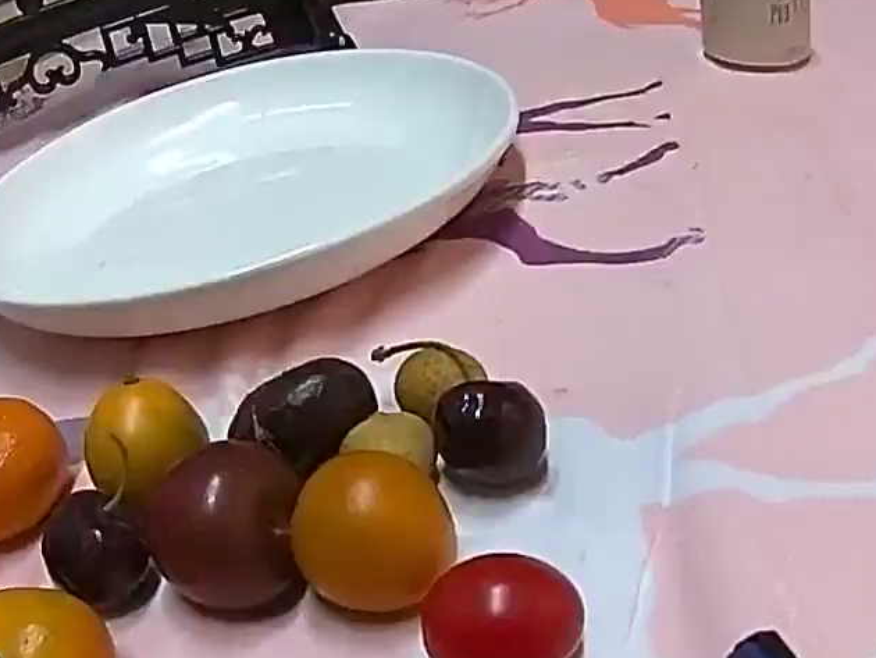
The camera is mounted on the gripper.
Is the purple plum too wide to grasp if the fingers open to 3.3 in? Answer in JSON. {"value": false}
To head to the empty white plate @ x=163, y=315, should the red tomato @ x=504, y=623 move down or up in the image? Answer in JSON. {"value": "up"}
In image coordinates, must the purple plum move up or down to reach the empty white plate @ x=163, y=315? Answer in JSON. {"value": "up"}
